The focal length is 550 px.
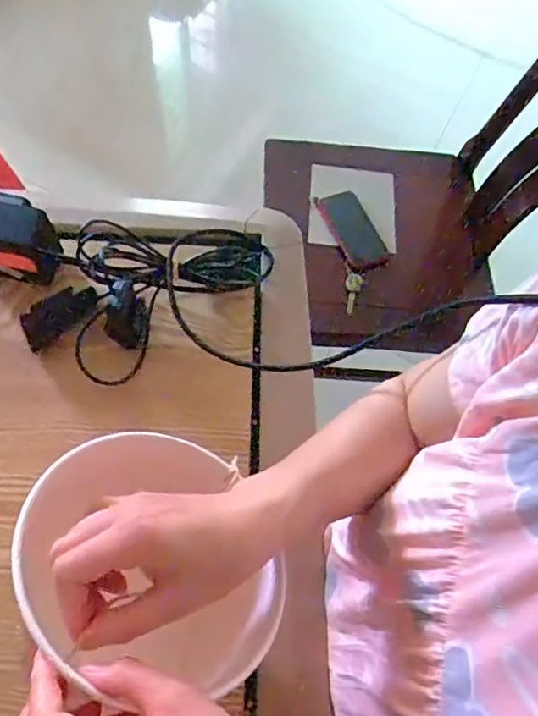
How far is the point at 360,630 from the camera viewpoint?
0.420m

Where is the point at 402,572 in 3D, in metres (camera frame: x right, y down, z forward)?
(0.087, 0.141, 0.366)

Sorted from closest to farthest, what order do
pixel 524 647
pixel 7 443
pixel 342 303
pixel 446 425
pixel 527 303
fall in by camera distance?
pixel 524 647 → pixel 527 303 → pixel 446 425 → pixel 7 443 → pixel 342 303

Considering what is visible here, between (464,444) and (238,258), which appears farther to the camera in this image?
(238,258)

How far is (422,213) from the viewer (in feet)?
3.338

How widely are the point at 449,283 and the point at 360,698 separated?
2.573 feet

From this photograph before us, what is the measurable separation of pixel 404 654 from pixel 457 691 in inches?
1.82

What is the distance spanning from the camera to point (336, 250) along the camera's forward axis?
1.012 meters

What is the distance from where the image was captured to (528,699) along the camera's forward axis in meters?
0.271

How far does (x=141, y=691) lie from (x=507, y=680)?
0.183 m

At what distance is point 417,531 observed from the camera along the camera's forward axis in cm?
35.7

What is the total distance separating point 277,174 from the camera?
3.694 feet

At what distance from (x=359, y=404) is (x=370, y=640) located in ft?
0.572

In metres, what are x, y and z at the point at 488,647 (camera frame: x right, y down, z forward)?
(0.117, 0.155, 0.297)

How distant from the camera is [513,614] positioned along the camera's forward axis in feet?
0.939

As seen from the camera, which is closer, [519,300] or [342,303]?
[519,300]

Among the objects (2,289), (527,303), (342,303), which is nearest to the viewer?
(527,303)

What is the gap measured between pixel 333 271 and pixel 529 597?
76.0 centimetres

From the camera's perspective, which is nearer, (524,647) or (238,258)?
(524,647)

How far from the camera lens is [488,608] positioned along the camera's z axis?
0.301m

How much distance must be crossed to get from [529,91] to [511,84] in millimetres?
318

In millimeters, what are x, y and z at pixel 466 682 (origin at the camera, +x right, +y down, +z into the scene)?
(108, 178, 304)

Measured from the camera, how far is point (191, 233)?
0.624m
